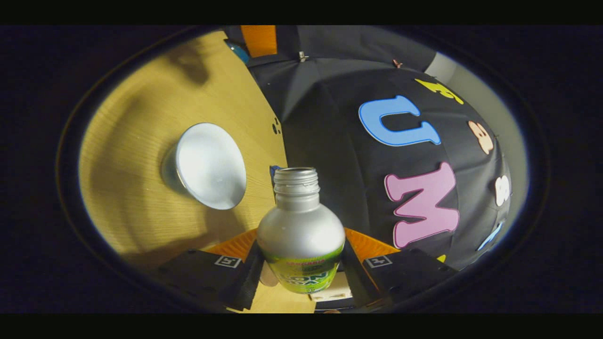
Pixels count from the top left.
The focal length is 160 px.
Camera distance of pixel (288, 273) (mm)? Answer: Roughly 91 mm
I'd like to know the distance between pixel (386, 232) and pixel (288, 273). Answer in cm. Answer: Roughly 47.7 cm
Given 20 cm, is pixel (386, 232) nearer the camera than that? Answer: No
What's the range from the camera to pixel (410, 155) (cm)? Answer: Roughly 45.4 cm
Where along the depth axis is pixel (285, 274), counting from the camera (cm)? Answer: Roughly 9.3 cm
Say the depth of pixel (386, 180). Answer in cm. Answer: Roughly 46.3 cm
